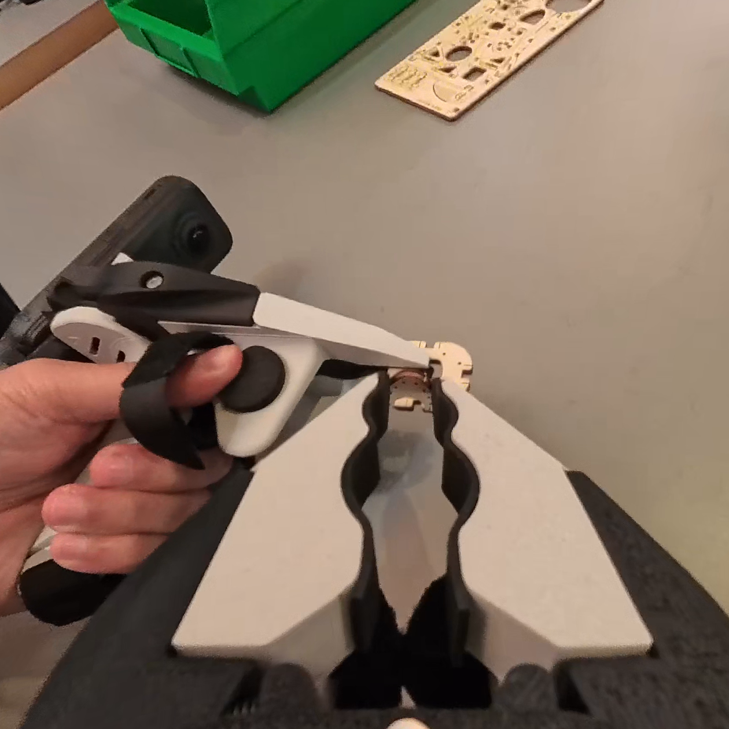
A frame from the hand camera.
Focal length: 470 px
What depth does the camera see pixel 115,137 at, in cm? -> 49.1 centimeters
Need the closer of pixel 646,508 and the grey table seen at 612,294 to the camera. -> pixel 646,508
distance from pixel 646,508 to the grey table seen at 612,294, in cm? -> 11.4 centimeters
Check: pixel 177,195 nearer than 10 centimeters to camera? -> no
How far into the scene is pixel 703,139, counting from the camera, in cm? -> 27.6 centimeters
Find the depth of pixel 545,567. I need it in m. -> 0.068 meters
